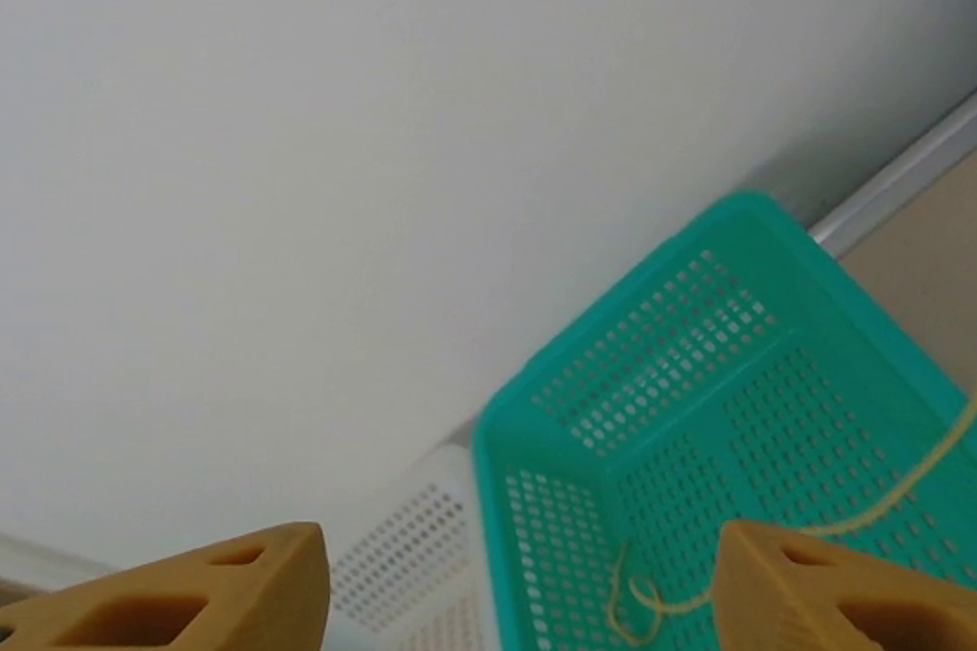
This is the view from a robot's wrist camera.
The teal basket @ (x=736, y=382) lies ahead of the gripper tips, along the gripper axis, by 34.7 cm.
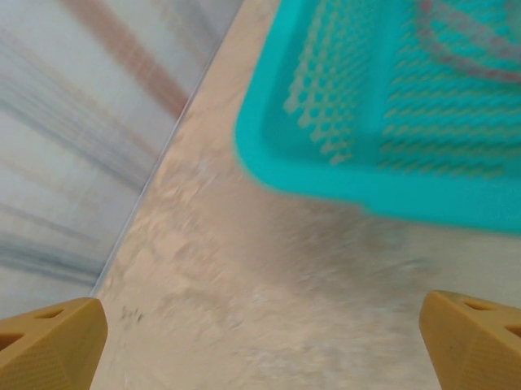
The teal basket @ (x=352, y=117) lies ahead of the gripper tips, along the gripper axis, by 15.2 cm.
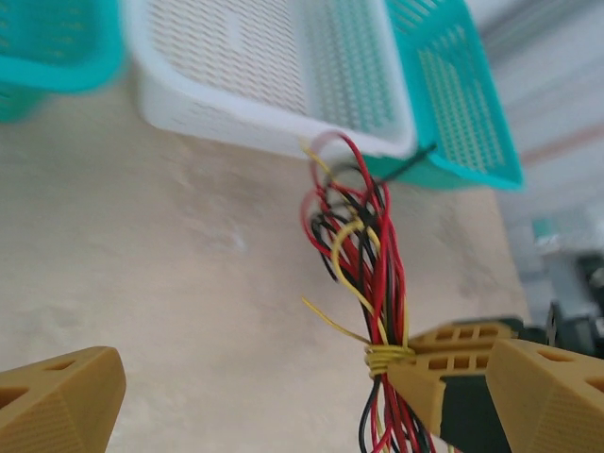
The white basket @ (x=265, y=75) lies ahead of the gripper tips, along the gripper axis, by 35.9 cm.
